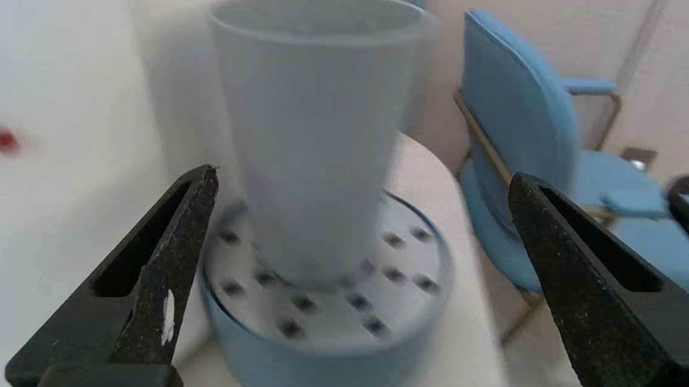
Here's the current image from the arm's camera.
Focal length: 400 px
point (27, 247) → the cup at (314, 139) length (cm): 11.1
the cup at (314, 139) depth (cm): 14.8
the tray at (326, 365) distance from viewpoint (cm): 18.1
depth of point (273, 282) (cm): 19.7
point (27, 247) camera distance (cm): 13.9
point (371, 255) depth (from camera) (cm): 21.6
